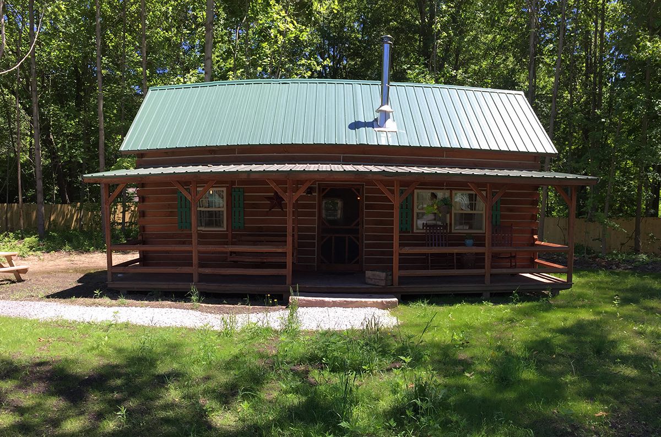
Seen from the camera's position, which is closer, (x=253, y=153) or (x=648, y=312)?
(x=648, y=312)

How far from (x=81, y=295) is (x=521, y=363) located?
357 inches

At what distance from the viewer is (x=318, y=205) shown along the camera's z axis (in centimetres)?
1152

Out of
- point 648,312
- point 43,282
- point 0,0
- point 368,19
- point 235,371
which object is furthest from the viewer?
point 368,19

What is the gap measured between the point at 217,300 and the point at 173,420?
5.48 metres

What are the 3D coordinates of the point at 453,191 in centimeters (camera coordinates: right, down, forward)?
(325, -72, 1135)

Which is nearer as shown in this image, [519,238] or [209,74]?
[519,238]

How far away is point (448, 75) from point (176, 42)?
15.1 m

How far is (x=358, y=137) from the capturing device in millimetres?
11031

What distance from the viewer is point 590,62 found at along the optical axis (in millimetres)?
21531

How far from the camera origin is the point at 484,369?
543 cm

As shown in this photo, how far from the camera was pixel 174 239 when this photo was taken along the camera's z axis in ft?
38.2

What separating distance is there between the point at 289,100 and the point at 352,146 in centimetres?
261

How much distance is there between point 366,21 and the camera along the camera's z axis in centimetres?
2783

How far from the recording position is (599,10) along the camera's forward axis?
19.5 meters

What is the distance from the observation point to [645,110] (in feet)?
50.0

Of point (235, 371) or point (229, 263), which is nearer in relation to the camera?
point (235, 371)

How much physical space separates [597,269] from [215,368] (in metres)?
12.9

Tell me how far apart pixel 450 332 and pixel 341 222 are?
17.5ft

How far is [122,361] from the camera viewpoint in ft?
18.0

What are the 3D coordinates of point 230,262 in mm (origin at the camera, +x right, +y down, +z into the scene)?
(-2639, 1170, 11344)

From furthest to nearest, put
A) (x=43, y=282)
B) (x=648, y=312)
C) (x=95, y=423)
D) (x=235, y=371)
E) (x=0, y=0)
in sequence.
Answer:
1. (x=43, y=282)
2. (x=648, y=312)
3. (x=0, y=0)
4. (x=235, y=371)
5. (x=95, y=423)

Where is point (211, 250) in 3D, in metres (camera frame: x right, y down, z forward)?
(-2.67, 0.71, 9.68)
